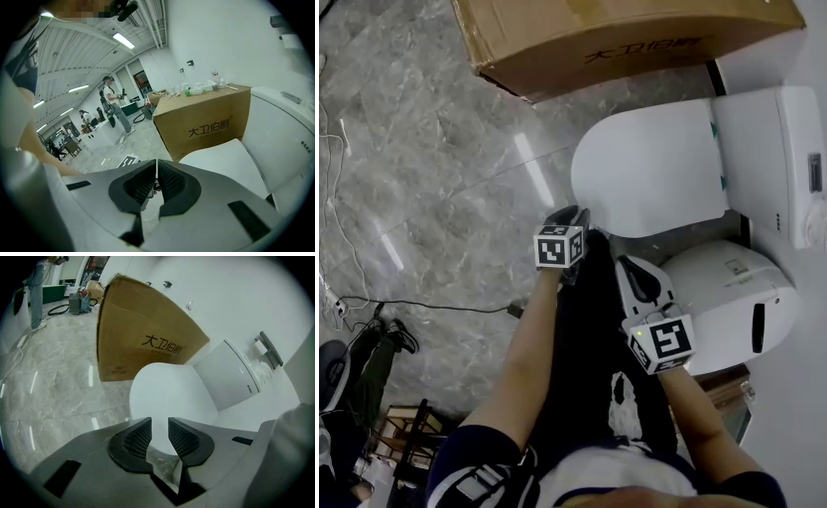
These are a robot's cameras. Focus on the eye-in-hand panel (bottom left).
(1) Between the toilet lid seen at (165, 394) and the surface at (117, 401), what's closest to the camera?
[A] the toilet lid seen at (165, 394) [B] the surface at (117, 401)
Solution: A
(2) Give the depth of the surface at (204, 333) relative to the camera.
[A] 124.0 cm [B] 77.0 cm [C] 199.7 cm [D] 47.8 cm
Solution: D
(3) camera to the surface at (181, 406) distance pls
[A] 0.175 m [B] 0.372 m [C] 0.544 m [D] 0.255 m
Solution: D
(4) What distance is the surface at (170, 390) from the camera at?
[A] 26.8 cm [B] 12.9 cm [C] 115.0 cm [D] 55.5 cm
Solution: A
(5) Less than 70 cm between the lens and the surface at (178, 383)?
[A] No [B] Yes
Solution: B
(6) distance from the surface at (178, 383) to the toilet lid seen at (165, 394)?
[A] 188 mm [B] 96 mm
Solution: B
